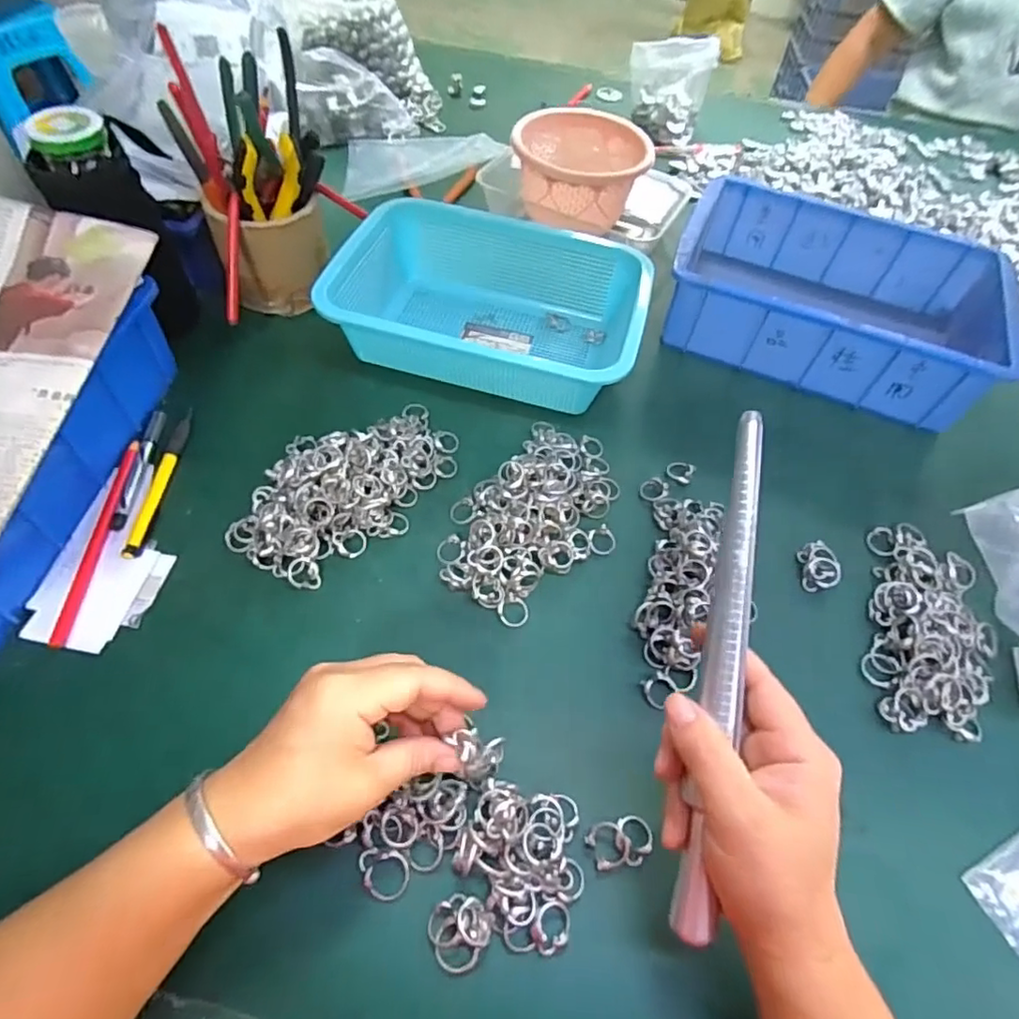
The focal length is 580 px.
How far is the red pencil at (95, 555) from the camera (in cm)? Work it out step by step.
Edges: (136, 441), (55, 648)
Real span parallel to the image plane ≈ 15.8 cm
Apparent span = √((136 − 55)² + (648 − 441)²) = 222 px
Distance from the camera = focal length × real span ÷ apparent span = 580 × 15.8 ÷ 222 = 41.3 cm
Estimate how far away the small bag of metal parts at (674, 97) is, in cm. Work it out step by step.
Edges: (676, 36), (676, 146)
Real span parallel to the image plane ≈ 15.1 cm
Apparent span = 146 − 36 = 110 px
Distance from the camera = focal length × real span ÷ apparent span = 580 × 15.1 ÷ 110 = 79.6 cm
